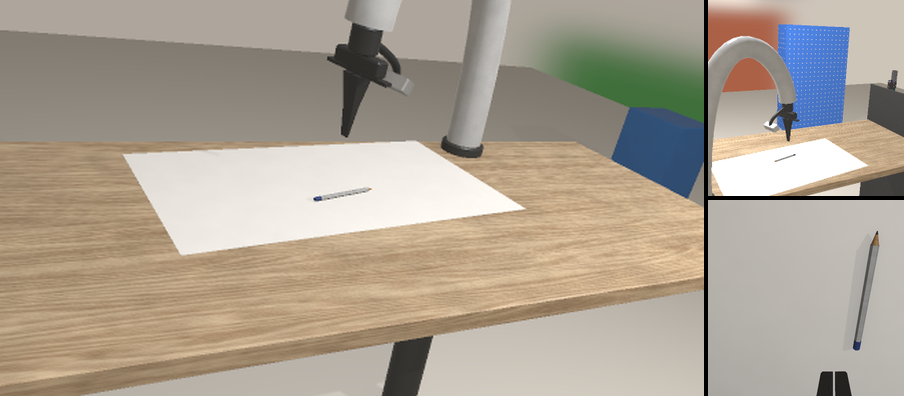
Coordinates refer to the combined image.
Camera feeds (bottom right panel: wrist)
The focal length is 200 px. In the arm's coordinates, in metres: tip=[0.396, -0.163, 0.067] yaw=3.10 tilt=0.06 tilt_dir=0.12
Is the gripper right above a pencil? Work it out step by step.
Pencil: at (866, 291)
Spot straight below the gripper: (838, 292)
Error right in the image: about 0.025 m
Error up in the image: about 0.005 m
Image right, in the arm's axes = (cos(yaw), sin(yaw)) = (cos(3.10), sin(3.10)) = (-0.999, 0.042)
Image up, in the arm's axes = (-sin(yaw), cos(yaw)) = (-0.042, -0.999)
Move = error right * image right + error up * image up = 0.025 * (-0.999, 0.042) + 0.005 * (-0.042, -0.999) = (-0.025, -0.004) m
Target = tip + move = (0.396, -0.163) + (-0.025, -0.004) = (0.371, -0.167) m
Length of the move = sqrt((-0.025)^2 + (-0.004)^2) = 0.025 m
Lined up (within 0.02 m)? 0.025 >= 0.02, so no
